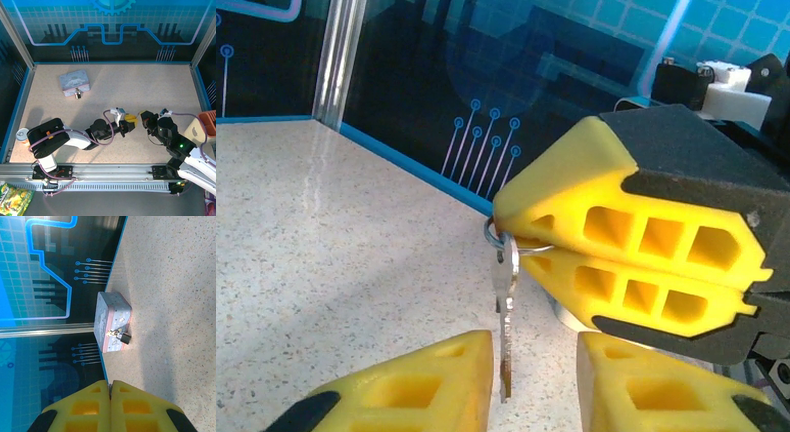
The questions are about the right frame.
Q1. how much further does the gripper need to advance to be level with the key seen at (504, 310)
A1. 0.7 centimetres

